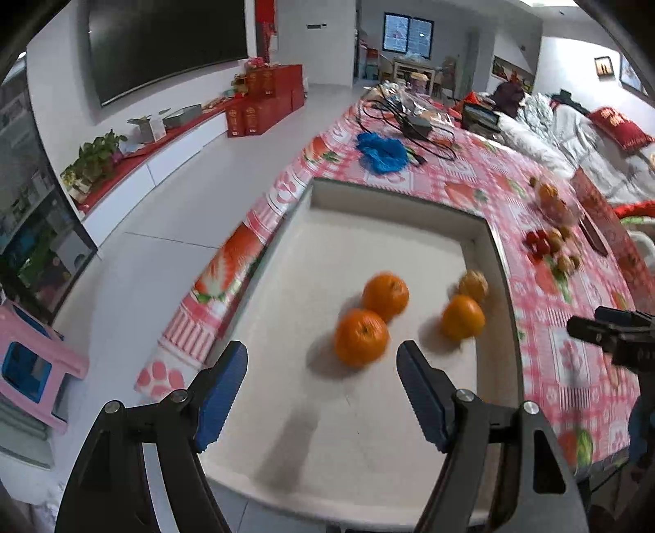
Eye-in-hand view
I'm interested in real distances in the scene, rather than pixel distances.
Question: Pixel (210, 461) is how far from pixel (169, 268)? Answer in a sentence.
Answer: Taking depth into account, pixel (169, 268) and pixel (210, 461) are 102.7 centimetres apart.

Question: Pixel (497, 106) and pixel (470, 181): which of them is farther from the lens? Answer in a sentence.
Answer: Between pixel (497, 106) and pixel (470, 181), the greater distance from the camera belongs to pixel (497, 106).

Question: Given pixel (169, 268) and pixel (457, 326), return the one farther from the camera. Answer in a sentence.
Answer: Between pixel (169, 268) and pixel (457, 326), the greater distance from the camera belongs to pixel (169, 268).

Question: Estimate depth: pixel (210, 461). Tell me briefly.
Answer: From the lens, pixel (210, 461) is about 12.3 centimetres away.

